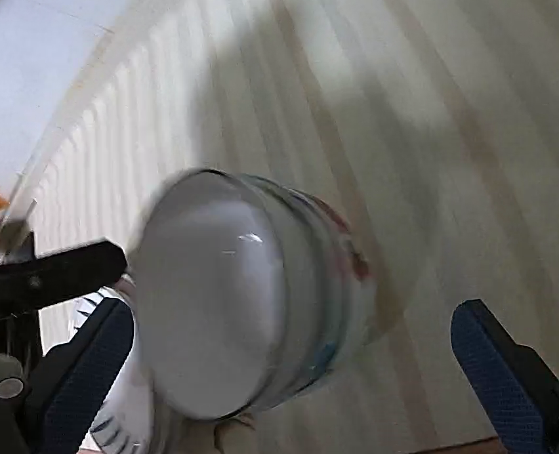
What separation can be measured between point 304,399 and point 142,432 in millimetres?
177

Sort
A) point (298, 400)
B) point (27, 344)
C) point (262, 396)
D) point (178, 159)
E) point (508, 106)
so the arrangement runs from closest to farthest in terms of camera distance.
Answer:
point (262, 396) < point (508, 106) < point (298, 400) < point (178, 159) < point (27, 344)

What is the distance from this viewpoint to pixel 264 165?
287 millimetres

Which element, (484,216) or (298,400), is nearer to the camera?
(484,216)

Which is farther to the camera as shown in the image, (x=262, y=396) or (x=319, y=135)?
(x=319, y=135)

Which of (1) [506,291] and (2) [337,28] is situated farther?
(2) [337,28]

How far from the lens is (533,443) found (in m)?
0.06

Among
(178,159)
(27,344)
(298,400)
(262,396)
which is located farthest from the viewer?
(27,344)

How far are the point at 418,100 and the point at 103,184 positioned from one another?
1.276 ft

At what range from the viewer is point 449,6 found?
200 mm

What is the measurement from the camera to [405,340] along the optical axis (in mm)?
207

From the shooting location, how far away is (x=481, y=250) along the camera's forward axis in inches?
7.27

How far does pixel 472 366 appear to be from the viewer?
93mm

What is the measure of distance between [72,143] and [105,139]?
13.2cm

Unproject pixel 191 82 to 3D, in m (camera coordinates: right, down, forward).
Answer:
(-0.085, -0.135, 0.362)

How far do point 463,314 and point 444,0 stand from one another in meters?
0.20

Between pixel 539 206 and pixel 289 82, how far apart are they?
7.48 inches

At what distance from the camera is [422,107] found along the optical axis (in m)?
0.21

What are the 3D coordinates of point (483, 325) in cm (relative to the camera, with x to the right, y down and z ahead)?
(5.1, 2.6, 9.1)

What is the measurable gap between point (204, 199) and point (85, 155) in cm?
42.0

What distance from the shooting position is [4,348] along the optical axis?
1.947 ft

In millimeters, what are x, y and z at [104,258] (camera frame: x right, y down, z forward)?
(-73, 15, 159)

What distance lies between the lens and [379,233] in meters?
0.22
